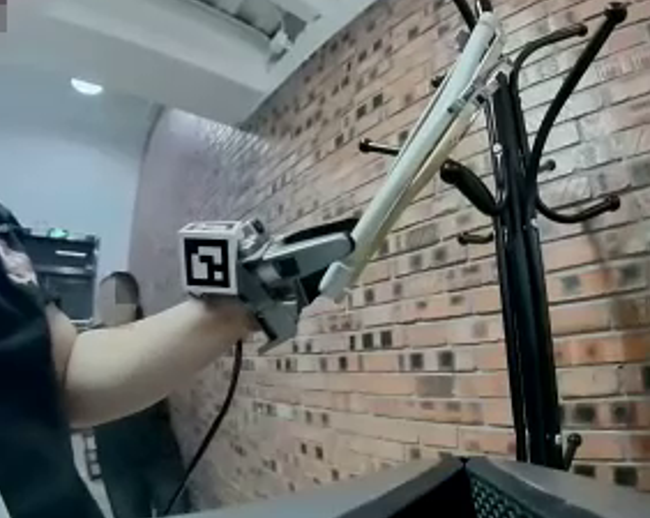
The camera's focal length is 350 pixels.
* **depth at pixel <473, 429>:** 63.9 centimeters
* **camera range to pixel <282, 65>:** 168.3 centimeters
* **pixel <233, 270> z distance from camera:** 39.3 centimeters
* **d(pixel <360, 201>, pixel <282, 65>):** 105.5 centimeters
* **pixel <199, 355> distance to camera:** 41.9 centimeters
* **measured depth of pixel <231, 498>:** 171.8 centimeters
* **3D distance between pixel <473, 429> and pixel <199, 355>:** 56.0 centimeters
